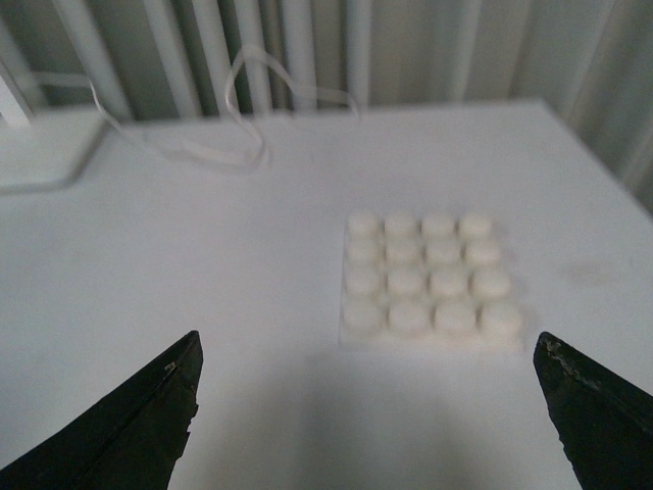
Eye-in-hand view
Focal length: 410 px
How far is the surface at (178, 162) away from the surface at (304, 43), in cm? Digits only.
20.6
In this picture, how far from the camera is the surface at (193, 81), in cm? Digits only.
53.2
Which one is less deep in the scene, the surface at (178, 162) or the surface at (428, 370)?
surface at (428, 370)
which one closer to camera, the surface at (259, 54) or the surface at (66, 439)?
surface at (66, 439)
